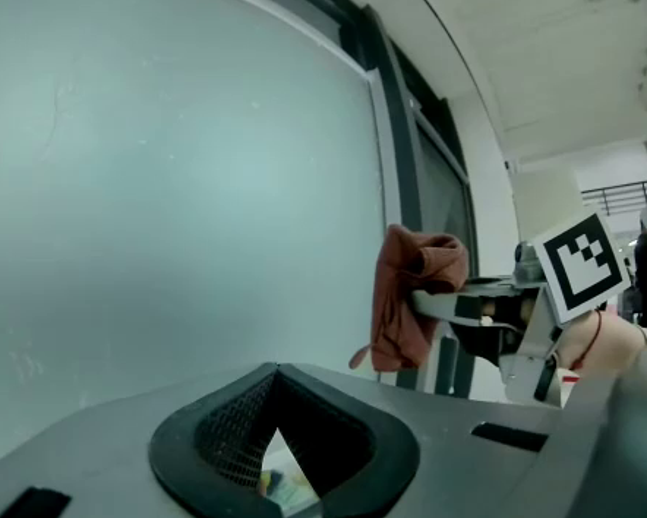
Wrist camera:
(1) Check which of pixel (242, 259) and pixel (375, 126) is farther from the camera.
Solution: pixel (375, 126)
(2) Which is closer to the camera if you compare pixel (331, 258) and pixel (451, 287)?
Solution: pixel (451, 287)
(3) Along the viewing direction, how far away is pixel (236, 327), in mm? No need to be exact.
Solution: 339
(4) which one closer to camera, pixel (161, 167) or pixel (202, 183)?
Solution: pixel (161, 167)
